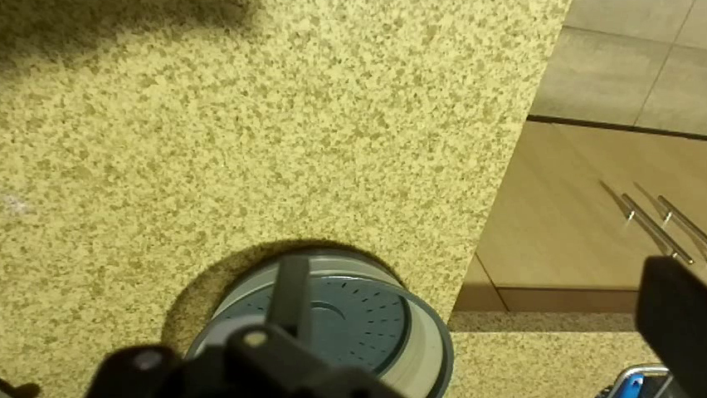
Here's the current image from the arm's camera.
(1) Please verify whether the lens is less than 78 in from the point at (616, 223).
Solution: Yes
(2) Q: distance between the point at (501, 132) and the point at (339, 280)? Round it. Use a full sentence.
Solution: The point at (501, 132) and the point at (339, 280) sit about 8 in from each other.
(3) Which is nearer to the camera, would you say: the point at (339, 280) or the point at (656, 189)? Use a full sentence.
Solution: Of the point at (339, 280) and the point at (656, 189), the camera is closer to the point at (339, 280).
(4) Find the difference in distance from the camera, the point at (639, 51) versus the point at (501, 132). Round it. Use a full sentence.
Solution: The extra depth of the point at (639, 51) over the point at (501, 132) is 39 in.
